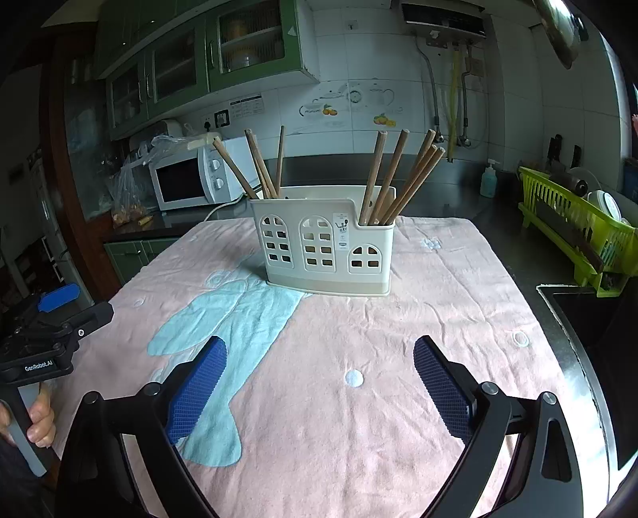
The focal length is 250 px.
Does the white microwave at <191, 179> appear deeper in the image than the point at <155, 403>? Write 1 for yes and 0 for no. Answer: 1
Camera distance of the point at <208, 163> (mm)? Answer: Around 793 millimetres.
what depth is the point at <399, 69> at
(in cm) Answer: Around 75.7 centimetres.
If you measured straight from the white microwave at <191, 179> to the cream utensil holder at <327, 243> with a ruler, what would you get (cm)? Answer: Around 81.7 centimetres.
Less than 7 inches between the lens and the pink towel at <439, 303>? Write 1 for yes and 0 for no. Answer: 0
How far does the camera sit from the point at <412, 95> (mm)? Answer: Around 815 millimetres.
